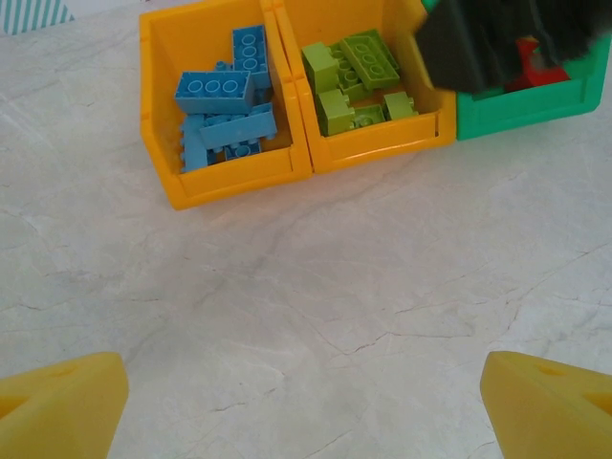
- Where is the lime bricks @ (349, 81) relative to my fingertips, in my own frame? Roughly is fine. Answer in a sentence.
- The move that takes the tool tip to the lime bricks @ (349, 81), in its own frame, is 5 centimetres to the right, 4 centimetres up and 30 centimetres forward.
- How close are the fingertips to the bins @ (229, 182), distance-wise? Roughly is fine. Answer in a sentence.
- The distance separating the bins @ (229, 182) from the fingertips is 23 centimetres.
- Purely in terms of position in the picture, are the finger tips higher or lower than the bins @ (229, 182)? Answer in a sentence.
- In the picture, the finger tips appear lower than the bins @ (229, 182).
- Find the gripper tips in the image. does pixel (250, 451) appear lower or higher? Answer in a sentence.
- Pixel (250, 451) is lower in the image.
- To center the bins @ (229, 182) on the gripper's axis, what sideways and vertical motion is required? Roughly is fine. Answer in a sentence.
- The alignment correction needed for the bins @ (229, 182) in the gripper frame is 6 centimetres to the left and 3 centimetres down.
